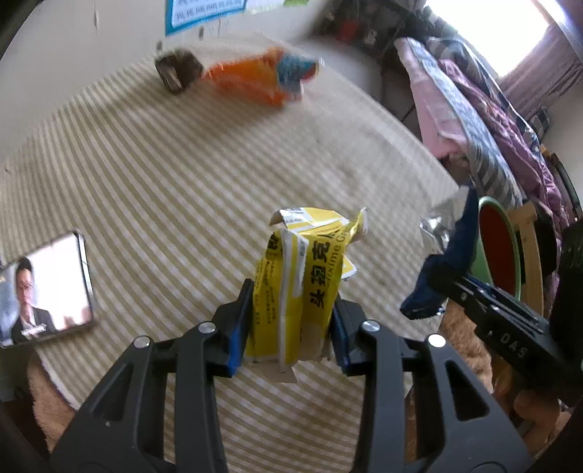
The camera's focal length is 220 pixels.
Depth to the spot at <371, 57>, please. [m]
Approx. 1.675 m

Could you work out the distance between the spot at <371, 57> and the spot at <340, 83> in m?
Approx. 2.164 m

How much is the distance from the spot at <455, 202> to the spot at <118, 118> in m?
Approx. 0.338 m

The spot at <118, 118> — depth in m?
Approx. 0.167 m

